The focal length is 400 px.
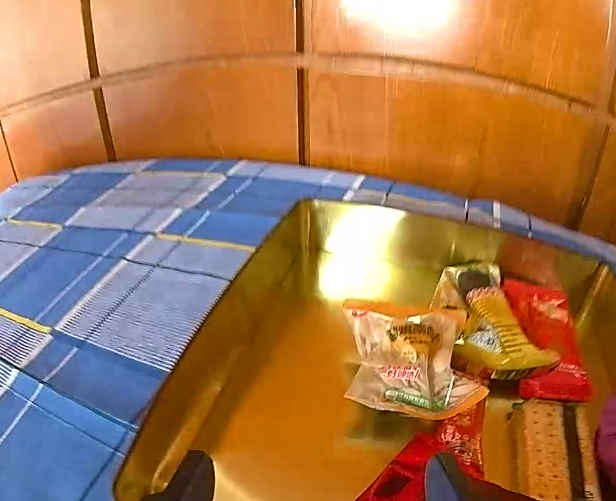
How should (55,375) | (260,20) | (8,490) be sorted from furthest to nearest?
1. (260,20)
2. (55,375)
3. (8,490)

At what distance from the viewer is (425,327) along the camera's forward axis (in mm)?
223

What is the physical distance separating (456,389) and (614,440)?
0.102m

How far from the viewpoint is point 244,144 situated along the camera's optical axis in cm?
59.6

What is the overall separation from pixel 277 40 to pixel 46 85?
49.8 cm

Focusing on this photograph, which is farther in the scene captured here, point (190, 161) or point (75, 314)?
point (190, 161)

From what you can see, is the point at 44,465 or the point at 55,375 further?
the point at 55,375

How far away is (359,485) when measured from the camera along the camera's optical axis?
18.2 cm

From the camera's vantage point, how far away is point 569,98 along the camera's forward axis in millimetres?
397

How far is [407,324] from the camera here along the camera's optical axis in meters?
0.224

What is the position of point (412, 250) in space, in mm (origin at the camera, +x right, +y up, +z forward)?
(89, 2, 338)

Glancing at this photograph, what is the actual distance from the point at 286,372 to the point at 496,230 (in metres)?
0.205

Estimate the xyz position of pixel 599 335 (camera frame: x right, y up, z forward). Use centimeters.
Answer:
(24.2, -5.5, 26.8)

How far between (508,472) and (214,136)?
580 mm

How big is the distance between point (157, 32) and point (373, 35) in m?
0.324

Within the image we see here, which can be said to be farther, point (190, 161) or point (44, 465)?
point (190, 161)

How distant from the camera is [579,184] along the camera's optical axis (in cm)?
44.2

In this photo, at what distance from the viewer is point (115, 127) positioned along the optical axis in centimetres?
65.3

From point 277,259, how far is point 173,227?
6.82 inches

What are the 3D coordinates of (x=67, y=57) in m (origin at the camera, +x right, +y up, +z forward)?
(-0.435, 0.391, 0.597)

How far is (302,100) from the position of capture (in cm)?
53.3

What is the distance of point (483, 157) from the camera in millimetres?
481

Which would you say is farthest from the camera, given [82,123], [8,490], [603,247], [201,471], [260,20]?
[82,123]
